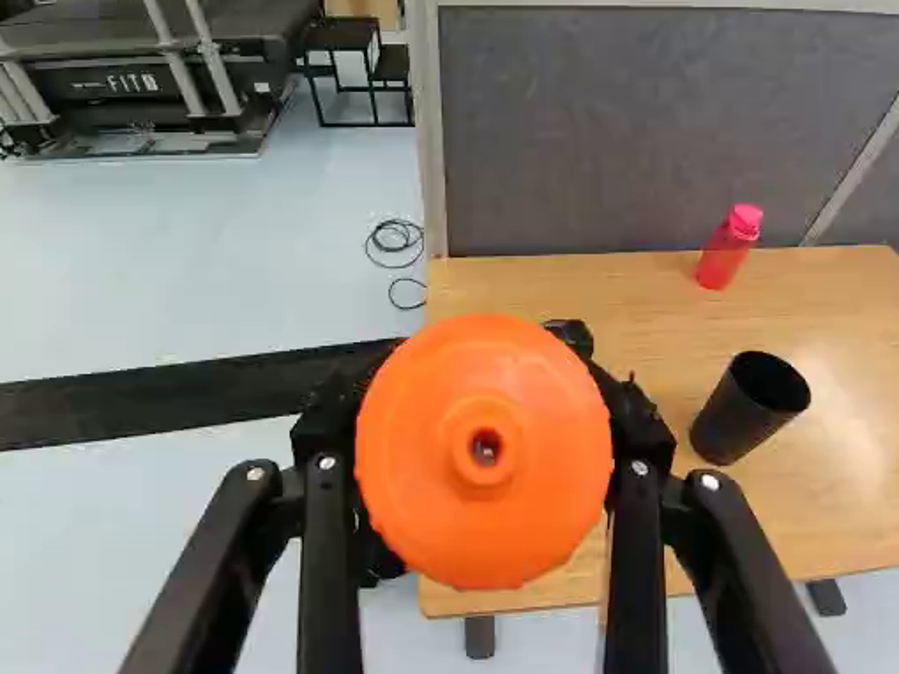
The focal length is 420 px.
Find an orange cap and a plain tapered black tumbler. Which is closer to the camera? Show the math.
Orange cap: pixel (484, 436), depth ~ 10.3 cm
Plain tapered black tumbler: pixel (726, 431), depth ~ 53.1 cm
Compare the depths: 10.3 < 53.1
Closer to the camera: orange cap
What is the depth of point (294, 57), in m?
2.339
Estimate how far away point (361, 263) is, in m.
1.846
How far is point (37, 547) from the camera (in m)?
1.058
